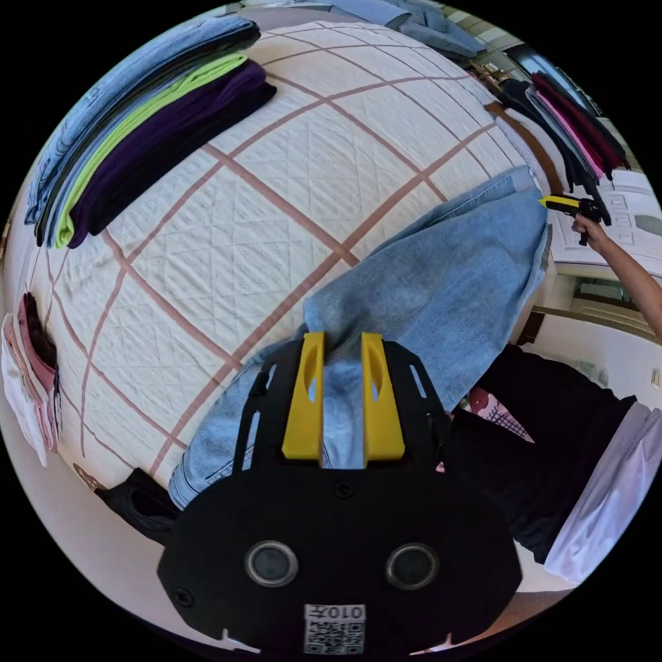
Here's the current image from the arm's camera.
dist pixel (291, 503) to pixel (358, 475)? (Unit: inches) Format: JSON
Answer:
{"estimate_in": 0.8}
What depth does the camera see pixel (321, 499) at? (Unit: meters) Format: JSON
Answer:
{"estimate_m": 0.043}
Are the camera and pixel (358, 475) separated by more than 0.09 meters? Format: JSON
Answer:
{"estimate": false}
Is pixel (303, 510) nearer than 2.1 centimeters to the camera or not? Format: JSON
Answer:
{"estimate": false}
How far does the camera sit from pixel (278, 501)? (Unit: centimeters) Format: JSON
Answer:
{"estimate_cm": 4.1}
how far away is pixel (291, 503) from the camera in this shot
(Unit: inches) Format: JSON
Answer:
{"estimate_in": 1.6}
